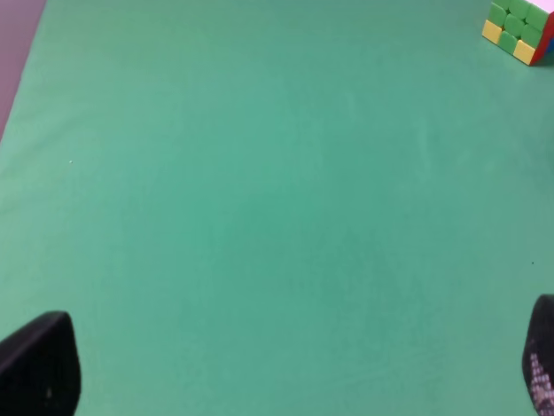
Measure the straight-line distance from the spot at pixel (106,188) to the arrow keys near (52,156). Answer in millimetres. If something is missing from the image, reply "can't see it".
can't see it
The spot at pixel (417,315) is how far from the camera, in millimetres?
359
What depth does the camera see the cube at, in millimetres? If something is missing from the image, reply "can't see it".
454
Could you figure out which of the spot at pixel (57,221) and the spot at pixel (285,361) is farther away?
spot at pixel (57,221)
